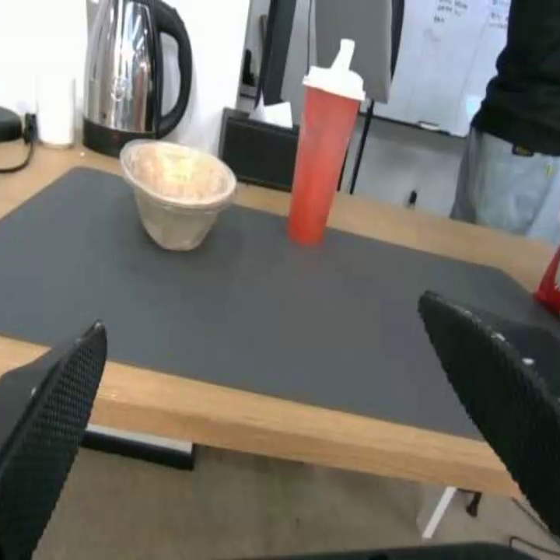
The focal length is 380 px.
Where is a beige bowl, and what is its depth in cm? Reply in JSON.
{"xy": [181, 183], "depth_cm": 58.1}
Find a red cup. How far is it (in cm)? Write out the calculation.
Pixel: (329, 115)
Edges: (295, 163), (341, 170)
Apparent size = sqrt((341 - 295)^2 + (170 - 163)^2) = 47 px
Real size ≈ 6.5 cm
Depth = focal length * real size / apparent size = 380 * 6.5 / 47 = 52.6 cm
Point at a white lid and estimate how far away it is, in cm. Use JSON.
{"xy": [339, 80], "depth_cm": 50.5}
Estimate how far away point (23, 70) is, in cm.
85.1
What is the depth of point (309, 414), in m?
0.308
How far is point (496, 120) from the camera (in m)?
1.087
